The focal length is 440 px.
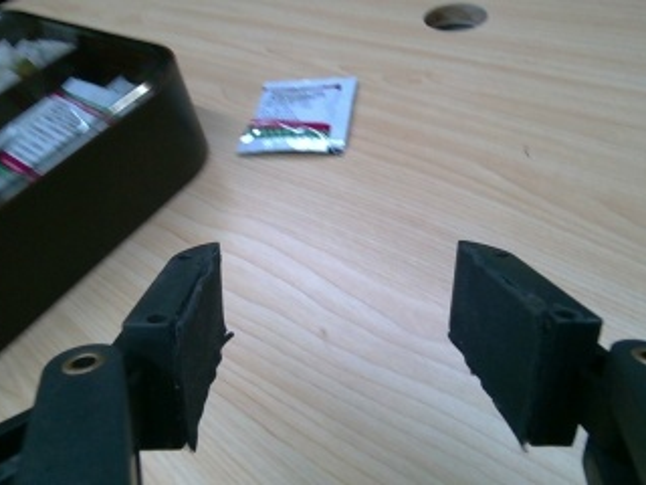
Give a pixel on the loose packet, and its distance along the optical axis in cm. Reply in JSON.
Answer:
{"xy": [299, 114], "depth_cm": 29.6}

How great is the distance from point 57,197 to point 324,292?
0.14m

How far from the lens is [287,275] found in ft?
0.72

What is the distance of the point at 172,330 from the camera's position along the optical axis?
66mm

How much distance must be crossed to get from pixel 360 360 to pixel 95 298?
141 millimetres

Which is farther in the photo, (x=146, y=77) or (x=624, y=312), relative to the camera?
(x=146, y=77)

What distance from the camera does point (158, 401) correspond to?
0.07 m

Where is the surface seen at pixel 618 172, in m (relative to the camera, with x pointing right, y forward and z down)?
(0.156, 0.238, -0.037)

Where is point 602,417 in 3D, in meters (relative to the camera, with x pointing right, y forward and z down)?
(0.041, 0.066, 0.026)

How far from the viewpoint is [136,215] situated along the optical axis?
0.809 ft

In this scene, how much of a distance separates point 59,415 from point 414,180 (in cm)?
22.3

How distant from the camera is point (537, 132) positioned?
26.5 cm

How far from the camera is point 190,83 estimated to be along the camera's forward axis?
352mm

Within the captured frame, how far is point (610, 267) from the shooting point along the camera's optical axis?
0.20m

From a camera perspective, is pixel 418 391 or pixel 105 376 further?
pixel 418 391

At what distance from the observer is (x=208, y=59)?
374 mm

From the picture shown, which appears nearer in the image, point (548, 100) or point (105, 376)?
point (105, 376)

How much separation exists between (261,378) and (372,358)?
4.8 centimetres
